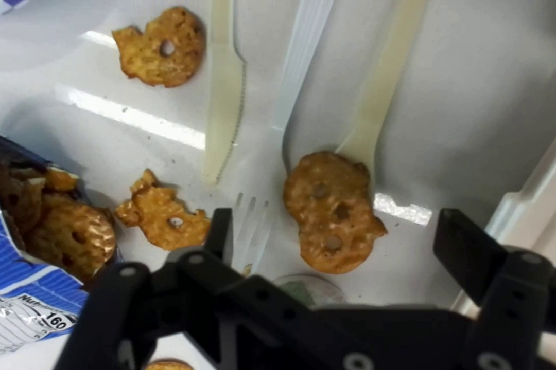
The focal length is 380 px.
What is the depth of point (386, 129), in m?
0.177
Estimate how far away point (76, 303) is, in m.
0.188
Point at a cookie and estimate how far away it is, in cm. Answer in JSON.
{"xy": [163, 68], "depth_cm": 17.4}
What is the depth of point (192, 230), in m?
0.199
